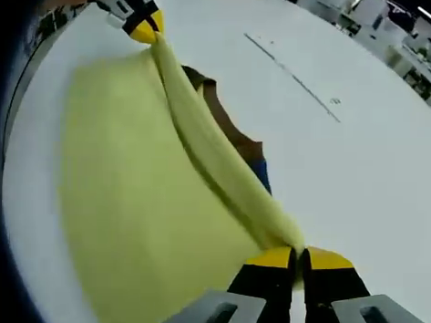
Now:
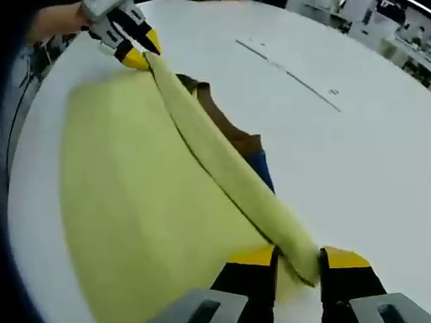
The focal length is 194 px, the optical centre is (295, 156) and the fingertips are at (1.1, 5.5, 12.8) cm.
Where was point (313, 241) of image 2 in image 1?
[304, 244]
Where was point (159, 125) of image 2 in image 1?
[161, 118]
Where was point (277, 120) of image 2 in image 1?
[278, 126]
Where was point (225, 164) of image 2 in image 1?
[228, 170]
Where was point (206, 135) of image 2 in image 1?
[209, 136]
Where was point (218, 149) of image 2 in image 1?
[221, 153]
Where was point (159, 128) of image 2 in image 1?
[160, 121]
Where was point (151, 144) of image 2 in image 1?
[154, 140]
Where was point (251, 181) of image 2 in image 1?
[252, 189]
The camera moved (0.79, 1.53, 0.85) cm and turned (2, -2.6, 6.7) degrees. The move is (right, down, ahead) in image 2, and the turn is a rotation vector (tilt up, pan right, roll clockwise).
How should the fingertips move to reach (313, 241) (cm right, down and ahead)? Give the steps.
Match in image 1: (304, 244)
Lens distortion: too large to triangulate
Depth by eye ≈ 14.1 cm
Right of the camera ≈ 1.4 cm
Down from the camera ≈ 6.6 cm
Offset = (right, down, depth) − fingertips = (1.4, 6.6, 14.1) − (1.1, 5.5, 12.8) = (0.3, 1.1, 1.3) cm
Between the fingers? maybe
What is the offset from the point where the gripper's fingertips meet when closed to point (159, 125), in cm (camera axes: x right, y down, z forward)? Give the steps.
Match in image 1: (161, 118)
Lens distortion: too large to triangulate
Depth by eye ≈ 15.8 cm
Right of the camera ≈ -13.7 cm
Down from the camera ≈ -3.1 cm
Offset = (right, down, depth) − fingertips = (-13.7, -3.1, 15.8) − (1.1, 5.5, 12.8) = (-14.8, -8.6, 3.0) cm
Between the fingers? no
